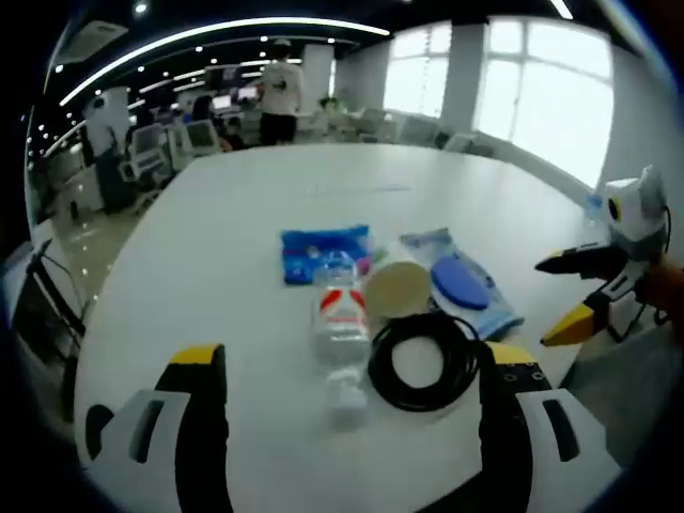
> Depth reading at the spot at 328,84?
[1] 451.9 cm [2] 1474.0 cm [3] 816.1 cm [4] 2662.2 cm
1
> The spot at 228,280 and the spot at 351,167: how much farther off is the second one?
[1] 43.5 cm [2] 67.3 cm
1
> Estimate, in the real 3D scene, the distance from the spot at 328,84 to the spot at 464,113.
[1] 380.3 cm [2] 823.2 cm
1
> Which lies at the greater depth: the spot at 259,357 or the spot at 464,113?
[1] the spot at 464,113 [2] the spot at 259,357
1
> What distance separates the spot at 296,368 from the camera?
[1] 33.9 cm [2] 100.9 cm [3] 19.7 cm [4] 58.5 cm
3
